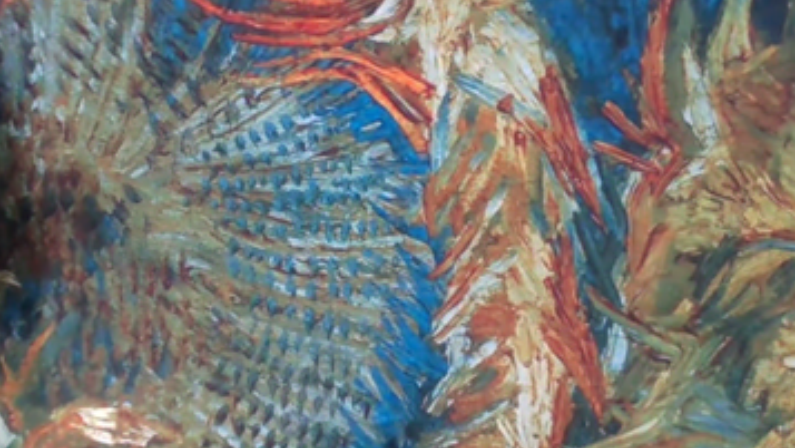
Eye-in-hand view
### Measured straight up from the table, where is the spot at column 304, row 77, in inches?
0.0 inches

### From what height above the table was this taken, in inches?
16.9 inches

